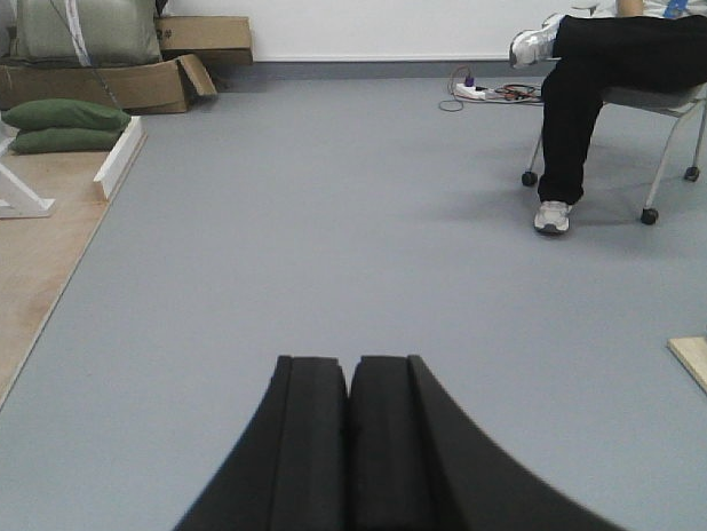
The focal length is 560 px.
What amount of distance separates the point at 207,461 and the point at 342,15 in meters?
2.713

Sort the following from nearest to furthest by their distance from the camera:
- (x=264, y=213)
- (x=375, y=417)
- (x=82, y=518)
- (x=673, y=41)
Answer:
(x=375, y=417), (x=82, y=518), (x=673, y=41), (x=264, y=213)

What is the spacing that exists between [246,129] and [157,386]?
1.643 m

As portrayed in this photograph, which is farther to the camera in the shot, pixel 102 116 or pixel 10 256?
pixel 102 116

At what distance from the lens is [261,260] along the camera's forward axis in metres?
1.773

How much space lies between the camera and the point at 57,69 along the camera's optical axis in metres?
2.629

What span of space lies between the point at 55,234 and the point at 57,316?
1.422 feet

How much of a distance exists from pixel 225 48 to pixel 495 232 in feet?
5.937

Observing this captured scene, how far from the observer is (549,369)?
141.2cm

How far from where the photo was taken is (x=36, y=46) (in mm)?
2529

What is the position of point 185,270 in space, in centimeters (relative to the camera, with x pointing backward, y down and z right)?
(-172.4, 1.5, -50.8)

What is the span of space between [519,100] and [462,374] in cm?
217.4

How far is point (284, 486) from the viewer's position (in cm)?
9.2

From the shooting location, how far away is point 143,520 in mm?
1064

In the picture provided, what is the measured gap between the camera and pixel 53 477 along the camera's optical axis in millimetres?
1131

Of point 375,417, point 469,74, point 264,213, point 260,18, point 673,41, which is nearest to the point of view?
point 375,417

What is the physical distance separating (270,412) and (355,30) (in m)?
3.412

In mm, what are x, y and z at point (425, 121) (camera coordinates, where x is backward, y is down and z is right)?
(-2823, -718, 356)

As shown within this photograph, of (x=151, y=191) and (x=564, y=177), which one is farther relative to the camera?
(x=151, y=191)

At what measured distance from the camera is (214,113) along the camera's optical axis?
2858 millimetres

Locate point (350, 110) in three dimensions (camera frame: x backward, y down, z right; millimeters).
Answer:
(-2942, -810, -15)

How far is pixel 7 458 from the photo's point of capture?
1165mm
